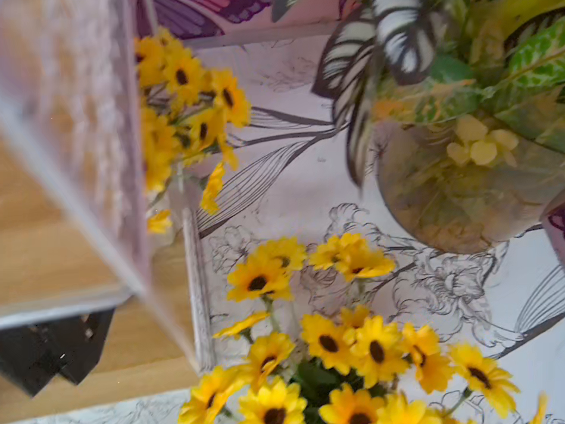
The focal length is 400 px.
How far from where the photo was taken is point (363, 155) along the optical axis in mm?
202

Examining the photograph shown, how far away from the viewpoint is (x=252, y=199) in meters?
0.394

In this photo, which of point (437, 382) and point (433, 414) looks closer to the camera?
point (433, 414)

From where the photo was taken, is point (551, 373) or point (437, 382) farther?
point (551, 373)

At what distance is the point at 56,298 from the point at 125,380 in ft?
0.823

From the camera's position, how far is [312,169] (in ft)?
1.357

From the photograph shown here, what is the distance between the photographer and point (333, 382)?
231mm

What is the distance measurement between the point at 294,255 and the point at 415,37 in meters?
0.133

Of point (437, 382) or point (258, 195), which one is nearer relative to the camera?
point (437, 382)

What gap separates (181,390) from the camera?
31.5cm

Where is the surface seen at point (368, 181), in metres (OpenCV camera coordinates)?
(0.084, -0.027, 0.412)

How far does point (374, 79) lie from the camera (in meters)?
0.192

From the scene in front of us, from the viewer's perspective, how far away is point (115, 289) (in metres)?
0.096

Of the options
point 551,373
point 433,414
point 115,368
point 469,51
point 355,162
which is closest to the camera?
point 433,414

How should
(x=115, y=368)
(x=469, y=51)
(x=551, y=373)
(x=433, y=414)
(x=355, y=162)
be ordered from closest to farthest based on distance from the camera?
1. (x=433, y=414)
2. (x=355, y=162)
3. (x=469, y=51)
4. (x=115, y=368)
5. (x=551, y=373)

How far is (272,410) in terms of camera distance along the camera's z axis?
0.201 m

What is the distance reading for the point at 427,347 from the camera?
223 mm

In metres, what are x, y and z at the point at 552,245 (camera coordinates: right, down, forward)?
(0.255, 0.031, 0.397)

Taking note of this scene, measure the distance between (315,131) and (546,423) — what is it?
0.315 m

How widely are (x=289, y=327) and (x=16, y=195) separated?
0.579 feet

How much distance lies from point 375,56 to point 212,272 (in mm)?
232

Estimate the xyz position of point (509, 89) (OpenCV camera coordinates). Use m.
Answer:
(0.118, -0.059, 0.222)

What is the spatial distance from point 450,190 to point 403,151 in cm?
4.9
